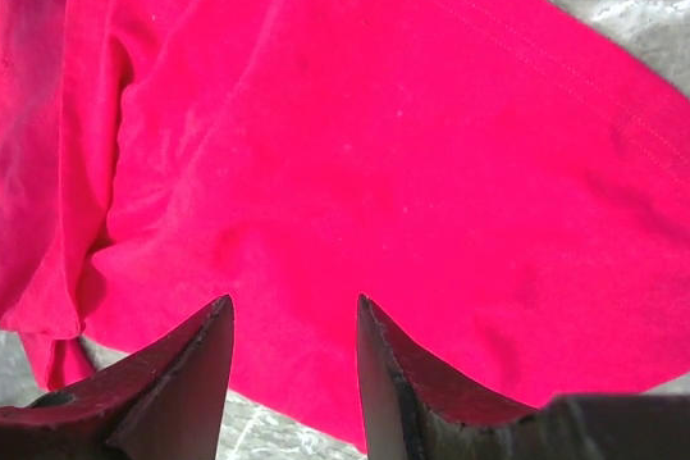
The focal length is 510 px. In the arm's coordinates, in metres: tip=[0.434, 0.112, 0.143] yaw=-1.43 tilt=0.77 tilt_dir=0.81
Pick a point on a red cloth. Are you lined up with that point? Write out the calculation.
Red cloth: pixel (288, 126)
Going straight down, the gripper lands at: (429, 220)
Gap right in the image ≈ -0.065 m
Gap up in the image ≈ 0.045 m
Image right, in the arm's axes = (cos(yaw), sin(yaw)) = (cos(-1.43), sin(-1.43)) = (0.140, -0.990)
Image up, in the arm's axes = (-sin(yaw), cos(yaw)) = (0.990, 0.140)
Move = gap right × image right + gap up × image up = -0.065 × (0.140, -0.990) + 0.045 × (0.990, 0.140) = (0.035, 0.071) m
Target = tip + move = (0.434, 0.112) + (0.035, 0.071) = (0.469, 0.183) m
Length of the move = √(0.035² + 0.071²) = 0.079 m
Lined up (within 0.02 m)? 0.079 ≥ 0.02, so no
